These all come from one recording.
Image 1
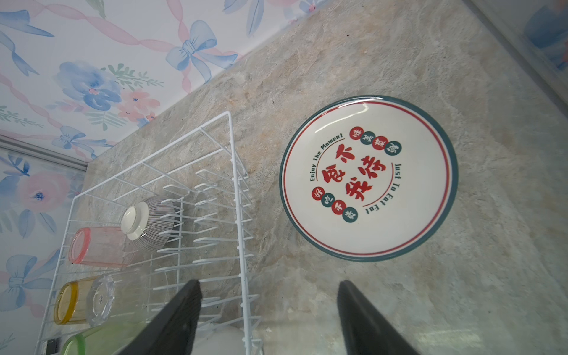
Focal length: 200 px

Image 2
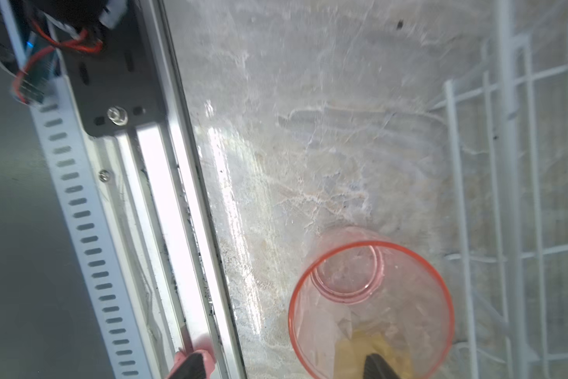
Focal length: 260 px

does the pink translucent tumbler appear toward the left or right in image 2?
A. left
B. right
B.
